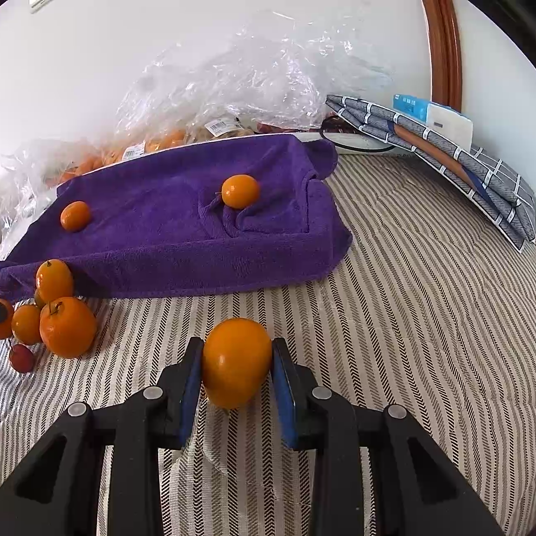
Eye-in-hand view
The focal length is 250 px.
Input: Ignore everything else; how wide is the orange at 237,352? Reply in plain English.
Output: The orange at 237,352 is roughly 0.028 meters across.
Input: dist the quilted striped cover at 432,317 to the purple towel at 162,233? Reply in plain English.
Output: The estimated distance from the purple towel at 162,233 to the quilted striped cover at 432,317 is 0.221 meters.
